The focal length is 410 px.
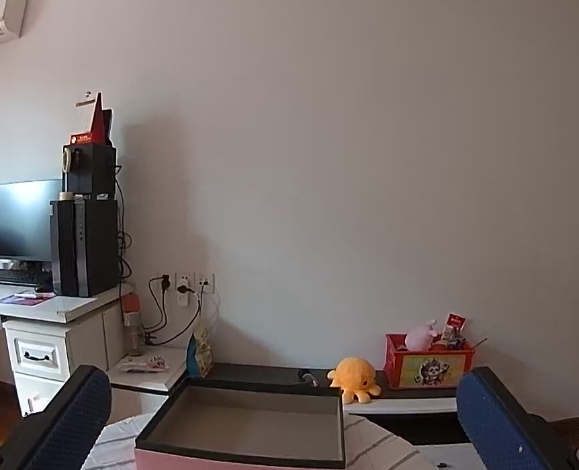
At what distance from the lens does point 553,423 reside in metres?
1.641

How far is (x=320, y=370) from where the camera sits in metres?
1.638

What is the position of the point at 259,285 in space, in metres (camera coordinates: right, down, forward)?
(-0.124, 0.210, 1.706)

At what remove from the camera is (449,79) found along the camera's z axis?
1.622 meters

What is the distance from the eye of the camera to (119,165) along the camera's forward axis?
1.727m

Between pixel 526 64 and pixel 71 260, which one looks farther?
pixel 526 64

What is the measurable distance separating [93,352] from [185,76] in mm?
1210

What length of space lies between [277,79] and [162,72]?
1.715 ft

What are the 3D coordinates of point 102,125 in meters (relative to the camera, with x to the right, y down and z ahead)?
(-0.751, -0.447, 1.514)

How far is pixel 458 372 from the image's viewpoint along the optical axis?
1448 millimetres

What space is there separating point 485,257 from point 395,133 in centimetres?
65.3

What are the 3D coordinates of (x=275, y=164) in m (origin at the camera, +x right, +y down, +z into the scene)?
(-0.056, -0.288, 1.685)

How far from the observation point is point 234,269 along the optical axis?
1710 millimetres

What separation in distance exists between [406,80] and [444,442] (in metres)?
1.442

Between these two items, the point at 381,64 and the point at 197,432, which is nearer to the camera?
the point at 197,432

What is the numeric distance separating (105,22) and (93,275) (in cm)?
125.3

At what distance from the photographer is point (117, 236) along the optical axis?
1.664m

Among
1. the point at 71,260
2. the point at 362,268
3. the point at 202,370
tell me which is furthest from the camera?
the point at 362,268

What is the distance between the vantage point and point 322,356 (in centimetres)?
170.0

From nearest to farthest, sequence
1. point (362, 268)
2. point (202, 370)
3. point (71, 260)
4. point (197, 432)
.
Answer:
point (197, 432), point (71, 260), point (202, 370), point (362, 268)

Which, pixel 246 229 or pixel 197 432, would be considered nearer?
pixel 197 432

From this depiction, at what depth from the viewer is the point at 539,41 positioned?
1.573m

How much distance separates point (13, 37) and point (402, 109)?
2100 millimetres
